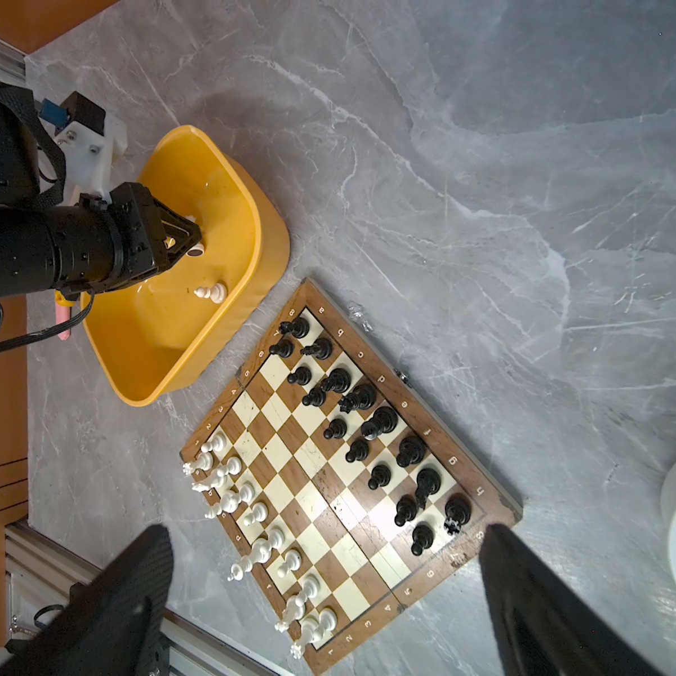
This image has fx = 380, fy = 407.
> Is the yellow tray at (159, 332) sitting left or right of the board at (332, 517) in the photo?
Left
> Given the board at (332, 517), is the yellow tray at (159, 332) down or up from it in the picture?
Up
